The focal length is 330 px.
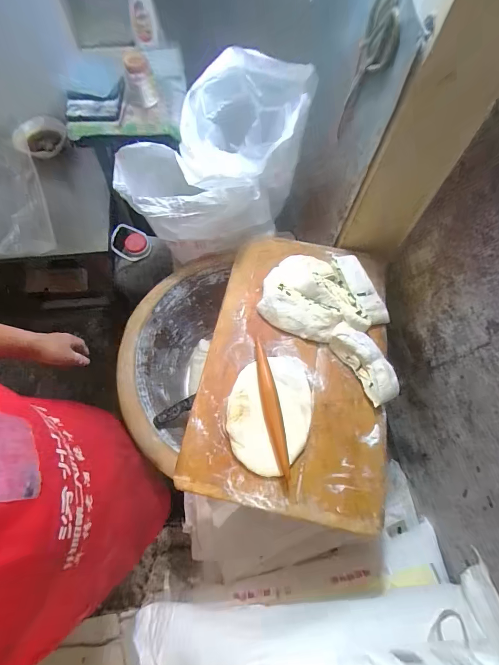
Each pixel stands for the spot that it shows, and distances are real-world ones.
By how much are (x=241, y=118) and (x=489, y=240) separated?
60.4 centimetres

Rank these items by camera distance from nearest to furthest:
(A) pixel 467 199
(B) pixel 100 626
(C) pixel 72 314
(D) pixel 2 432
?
(D) pixel 2 432
(A) pixel 467 199
(B) pixel 100 626
(C) pixel 72 314

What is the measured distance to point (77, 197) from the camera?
1100 mm

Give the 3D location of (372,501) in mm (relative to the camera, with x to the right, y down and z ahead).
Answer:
(231, 318, 611)

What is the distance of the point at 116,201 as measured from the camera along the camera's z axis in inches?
42.07

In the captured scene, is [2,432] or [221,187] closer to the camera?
[2,432]

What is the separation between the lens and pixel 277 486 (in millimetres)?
619

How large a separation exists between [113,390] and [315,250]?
129.5cm

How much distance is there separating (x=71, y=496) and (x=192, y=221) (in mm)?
592

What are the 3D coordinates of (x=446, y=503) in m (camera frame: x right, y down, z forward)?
(0.444, 0.386, 0.735)

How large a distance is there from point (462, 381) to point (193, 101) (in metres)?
0.82

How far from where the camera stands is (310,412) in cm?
67.5

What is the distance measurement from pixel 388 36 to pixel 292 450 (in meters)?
0.78

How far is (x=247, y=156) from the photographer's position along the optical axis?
0.79 metres

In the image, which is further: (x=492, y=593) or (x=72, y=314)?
(x=72, y=314)

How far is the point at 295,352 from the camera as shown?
0.74 metres

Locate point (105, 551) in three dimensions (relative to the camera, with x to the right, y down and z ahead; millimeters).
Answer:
(-197, 300, 445)

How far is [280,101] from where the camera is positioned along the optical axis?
0.75 meters

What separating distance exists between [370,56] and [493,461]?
77.4 cm

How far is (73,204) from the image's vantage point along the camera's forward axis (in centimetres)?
112.3

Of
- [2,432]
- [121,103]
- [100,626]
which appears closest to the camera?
[2,432]

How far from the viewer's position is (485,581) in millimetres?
638

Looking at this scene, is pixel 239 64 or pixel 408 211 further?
pixel 408 211
